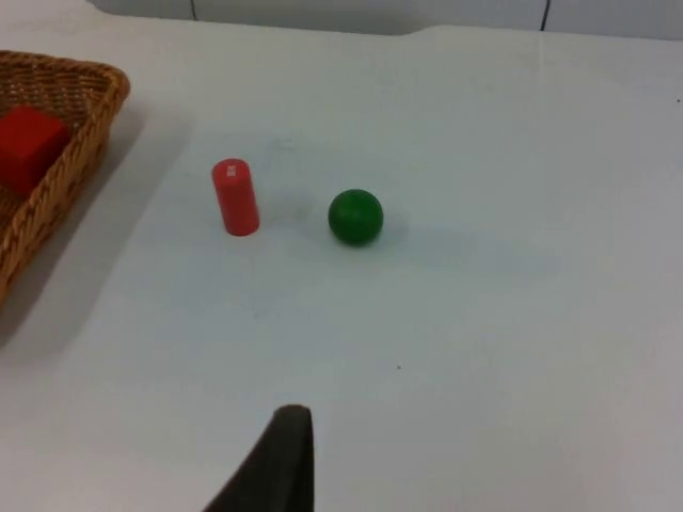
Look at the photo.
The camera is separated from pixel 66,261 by 51.6 centimeters.
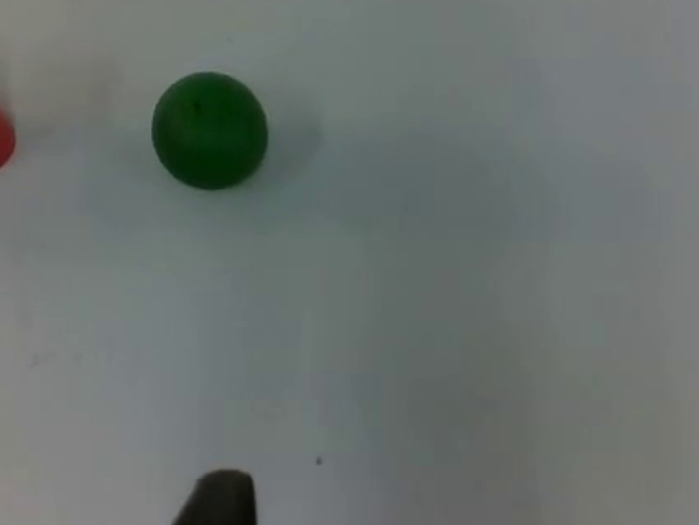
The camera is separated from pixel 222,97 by 36.6 centimeters.
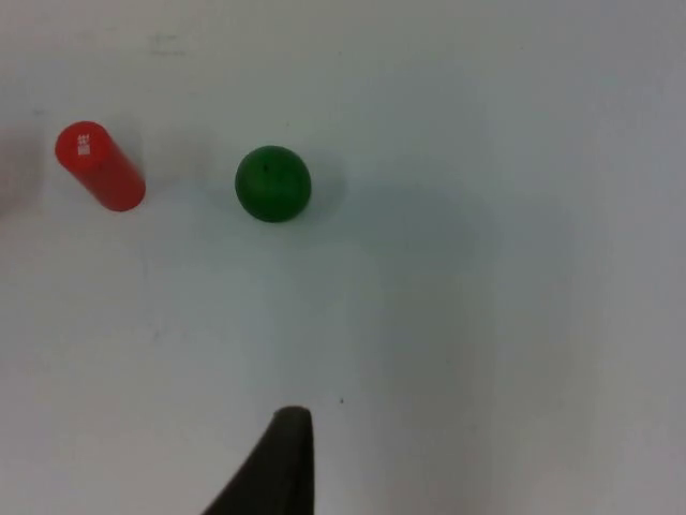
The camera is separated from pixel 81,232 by 39.7 centimeters.
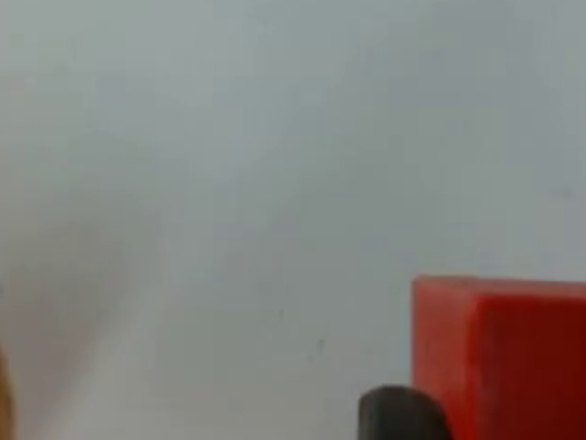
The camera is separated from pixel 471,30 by 47.5 centimeters.
